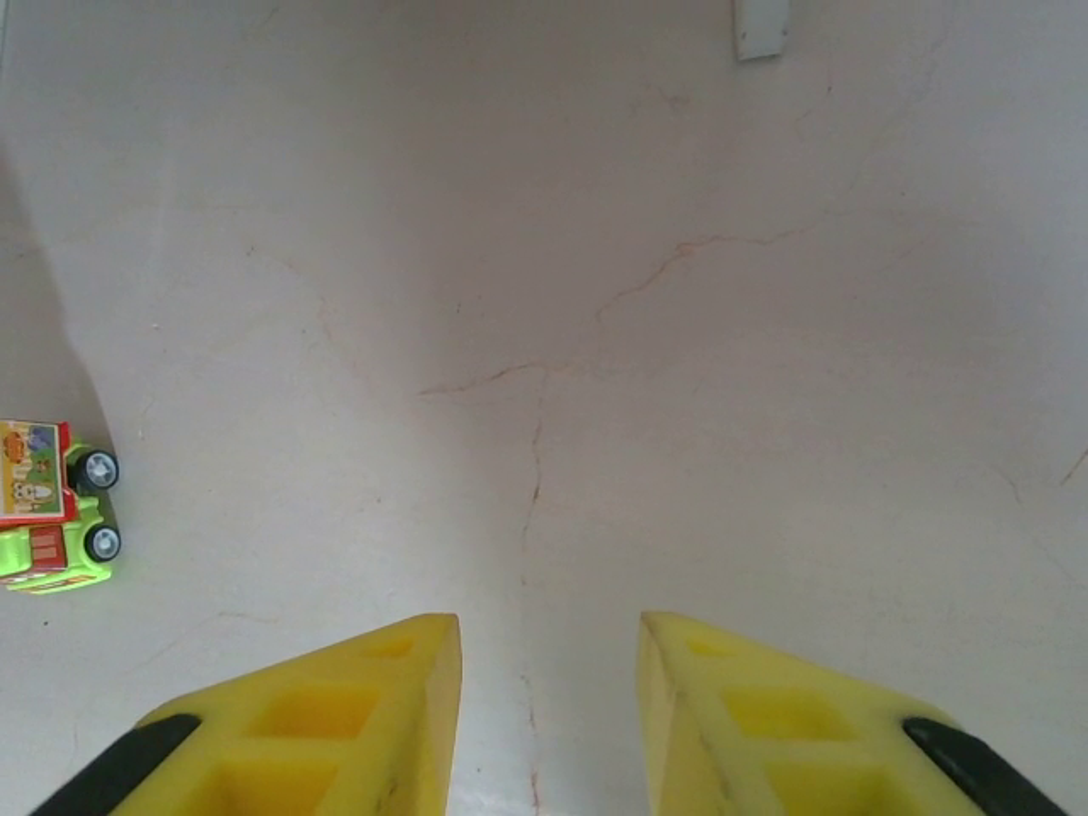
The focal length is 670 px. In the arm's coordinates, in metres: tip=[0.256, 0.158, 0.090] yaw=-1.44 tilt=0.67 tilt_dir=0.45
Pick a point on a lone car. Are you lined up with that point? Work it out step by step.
Lone car: pixel (50, 510)
Spot straight below the gripper: (623, 590)
Gap right in the picture ≈ -0.162 m
Gap up in the picture ≈ 0.019 m
Picture right, in the arm's axes = (cos(yaw), sin(yaw)) = (cos(-1.44), sin(-1.44)) = (0.130, -0.991)
Picture up, in the arm's axes = (-sin(yaw), cos(yaw)) = (0.991, 0.130)
Move = gap right * picture right + gap up * picture up = -0.162 * (0.130, -0.991) + 0.019 * (0.991, 0.130) = (-0.002, 0.163) m
Goal = tip + move = (0.256, 0.158) + (-0.002, 0.163) = (0.254, 0.321) m
Length of the move = sqrt((-0.002)^2 + 0.163^2) = 0.163 m
Lined up (within 0.02 m)? 0.163 >= 0.02, so no
